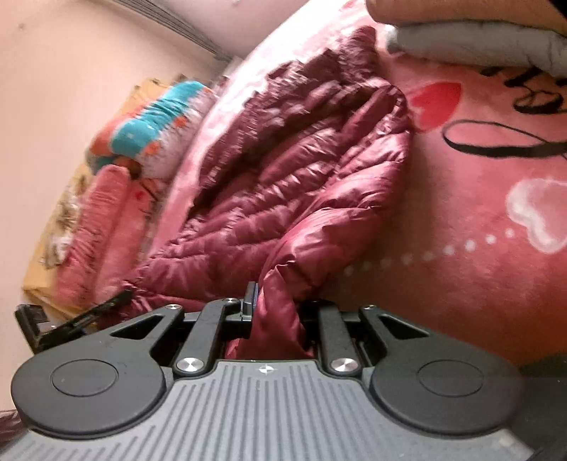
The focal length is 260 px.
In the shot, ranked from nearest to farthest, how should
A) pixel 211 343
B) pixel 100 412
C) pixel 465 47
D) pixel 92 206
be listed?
pixel 100 412 < pixel 211 343 < pixel 465 47 < pixel 92 206

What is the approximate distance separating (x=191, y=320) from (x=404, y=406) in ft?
0.236

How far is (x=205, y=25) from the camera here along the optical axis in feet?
5.770

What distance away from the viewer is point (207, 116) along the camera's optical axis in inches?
40.04

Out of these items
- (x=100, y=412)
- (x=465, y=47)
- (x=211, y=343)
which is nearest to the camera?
(x=100, y=412)

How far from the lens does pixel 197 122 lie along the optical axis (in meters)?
0.974

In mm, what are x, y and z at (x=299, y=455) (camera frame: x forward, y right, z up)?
(34, 3, -40)

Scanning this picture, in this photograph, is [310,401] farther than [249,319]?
No

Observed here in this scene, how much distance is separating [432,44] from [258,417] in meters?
0.322

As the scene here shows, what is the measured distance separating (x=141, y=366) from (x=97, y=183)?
101.3 centimetres

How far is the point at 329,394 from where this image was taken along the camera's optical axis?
0.048 meters

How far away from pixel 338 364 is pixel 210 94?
1295 mm

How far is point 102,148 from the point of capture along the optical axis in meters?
0.890

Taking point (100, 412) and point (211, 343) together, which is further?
point (211, 343)

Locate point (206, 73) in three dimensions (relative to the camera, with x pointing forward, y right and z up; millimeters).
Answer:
(2184, -757, 1587)

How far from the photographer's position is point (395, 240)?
0.190 meters

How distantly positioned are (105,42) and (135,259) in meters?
2.247

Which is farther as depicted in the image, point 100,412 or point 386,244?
point 386,244

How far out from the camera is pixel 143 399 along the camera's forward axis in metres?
0.042

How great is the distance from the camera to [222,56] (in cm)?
201.7

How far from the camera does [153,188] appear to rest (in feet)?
2.924

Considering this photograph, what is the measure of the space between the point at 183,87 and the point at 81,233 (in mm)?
837

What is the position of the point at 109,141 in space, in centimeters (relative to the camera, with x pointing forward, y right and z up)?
(86.6, -72.4, 38.1)
